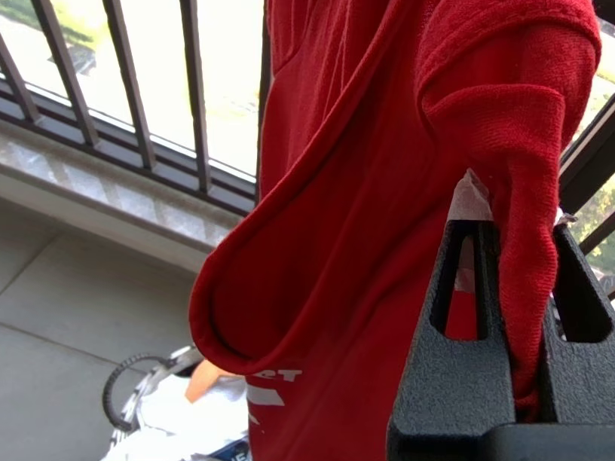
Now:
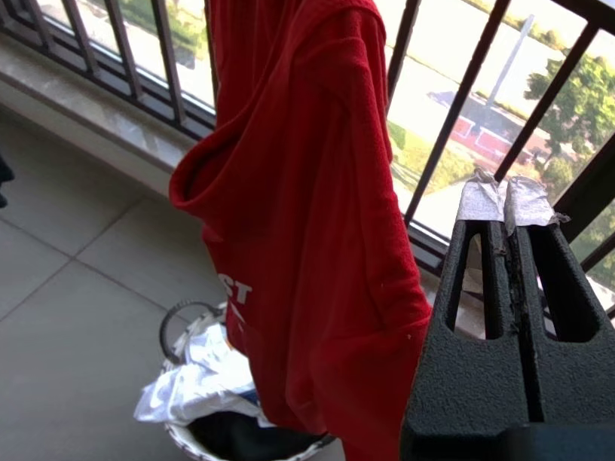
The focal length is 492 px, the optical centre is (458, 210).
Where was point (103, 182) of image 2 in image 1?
[4, 222]
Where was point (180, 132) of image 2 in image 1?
[95, 158]
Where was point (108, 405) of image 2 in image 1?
out of view
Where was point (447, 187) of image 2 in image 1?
hidden
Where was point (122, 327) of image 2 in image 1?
[53, 387]
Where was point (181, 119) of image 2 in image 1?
[93, 141]
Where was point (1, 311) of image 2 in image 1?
out of view
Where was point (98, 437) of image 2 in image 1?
out of view
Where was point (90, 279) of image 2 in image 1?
[3, 338]
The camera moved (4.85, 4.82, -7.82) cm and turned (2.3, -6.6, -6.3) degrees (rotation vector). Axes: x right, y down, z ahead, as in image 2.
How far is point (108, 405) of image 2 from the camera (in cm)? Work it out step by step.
Match in image 1: out of view, so can't triangulate
Estimated depth ≈ 116.1 cm
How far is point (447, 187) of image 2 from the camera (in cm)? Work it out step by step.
Match in image 1: hidden, so can't triangulate
Estimated depth ≈ 107.5 cm
